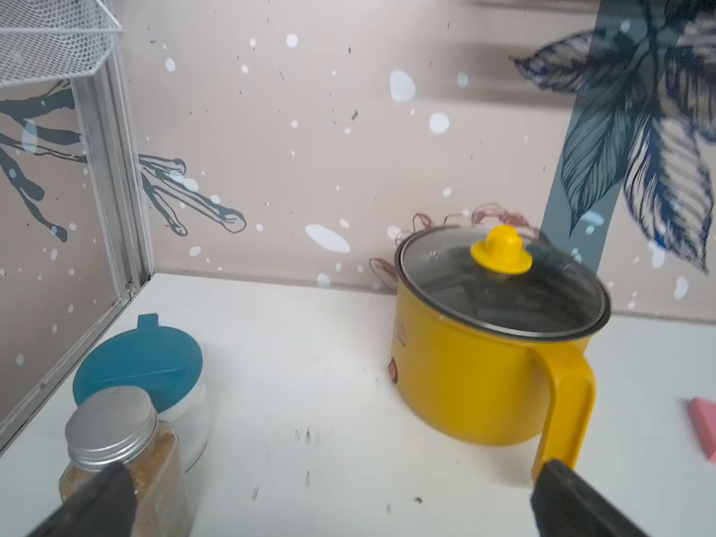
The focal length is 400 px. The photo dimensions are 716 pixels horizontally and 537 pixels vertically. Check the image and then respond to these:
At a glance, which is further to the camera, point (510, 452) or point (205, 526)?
point (510, 452)

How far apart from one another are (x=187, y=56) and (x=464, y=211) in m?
0.382

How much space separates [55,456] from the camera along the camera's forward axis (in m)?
0.306

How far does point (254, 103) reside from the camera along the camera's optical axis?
47.1cm

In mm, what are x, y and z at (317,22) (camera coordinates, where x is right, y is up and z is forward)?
(-46, 255, 434)

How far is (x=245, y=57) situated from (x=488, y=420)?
426 millimetres

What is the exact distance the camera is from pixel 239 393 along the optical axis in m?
0.376

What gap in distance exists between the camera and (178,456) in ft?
0.797

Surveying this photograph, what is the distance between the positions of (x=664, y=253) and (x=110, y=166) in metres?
0.719

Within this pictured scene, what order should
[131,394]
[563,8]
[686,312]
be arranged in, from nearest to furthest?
[131,394] → [563,8] → [686,312]

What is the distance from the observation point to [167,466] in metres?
0.228

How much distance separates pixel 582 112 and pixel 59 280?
0.625 meters

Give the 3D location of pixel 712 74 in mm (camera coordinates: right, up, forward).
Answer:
(387, 201, 463)

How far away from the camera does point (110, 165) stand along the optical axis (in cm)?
47.8

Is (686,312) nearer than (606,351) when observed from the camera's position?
No

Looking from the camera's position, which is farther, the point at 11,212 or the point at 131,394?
the point at 11,212

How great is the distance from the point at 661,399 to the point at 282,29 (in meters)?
0.533

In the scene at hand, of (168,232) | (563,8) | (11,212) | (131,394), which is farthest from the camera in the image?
(168,232)

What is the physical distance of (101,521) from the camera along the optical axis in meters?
0.081

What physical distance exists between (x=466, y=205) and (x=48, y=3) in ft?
1.551

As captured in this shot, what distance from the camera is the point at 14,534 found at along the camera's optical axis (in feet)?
0.850

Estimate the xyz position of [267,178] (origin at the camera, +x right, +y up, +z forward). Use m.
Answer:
(-0.119, 0.111, 0.513)

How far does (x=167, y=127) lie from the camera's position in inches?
19.01
